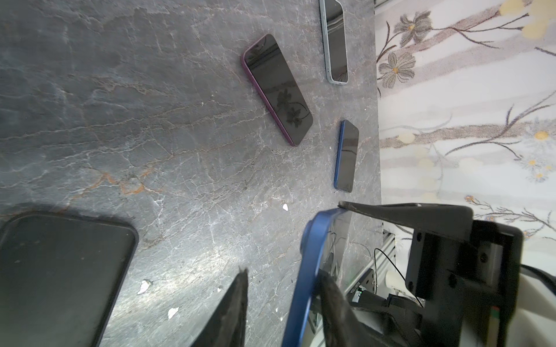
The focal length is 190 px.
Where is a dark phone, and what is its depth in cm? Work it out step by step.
Pixel: (346, 158)
Edges: (342, 190), (350, 123)
Apparent size = sqrt((350 - 342)^2 + (190 - 123)^2) = 67 px
Actual size ≈ 14.4 cm
Depth = focal length * actual size / apparent size = 190 * 14.4 / 67 = 40.8 cm
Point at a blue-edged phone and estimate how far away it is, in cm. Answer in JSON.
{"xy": [325, 234], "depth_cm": 8.1}
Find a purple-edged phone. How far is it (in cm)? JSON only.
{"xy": [263, 62], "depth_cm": 26.4}
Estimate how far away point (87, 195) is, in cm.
15.4
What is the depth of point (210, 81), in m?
0.223
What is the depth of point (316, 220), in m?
0.084
